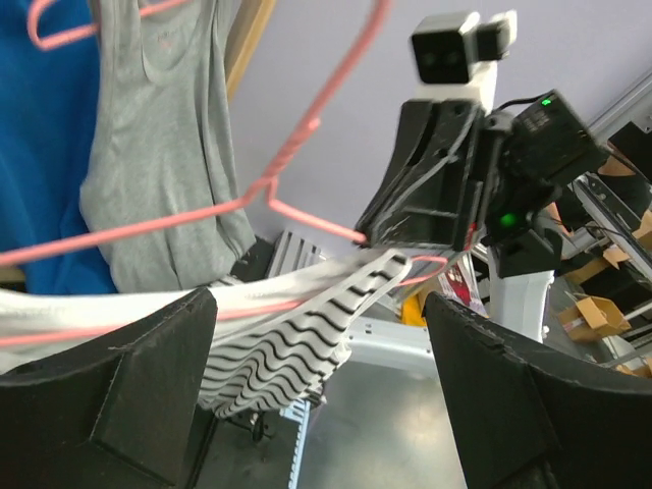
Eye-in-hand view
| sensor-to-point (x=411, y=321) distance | 86.3 centimeters. |
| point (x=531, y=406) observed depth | 7.7 centimeters. |
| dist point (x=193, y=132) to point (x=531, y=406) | 50.1 centimeters. |
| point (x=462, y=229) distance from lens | 27.1 centimeters. |
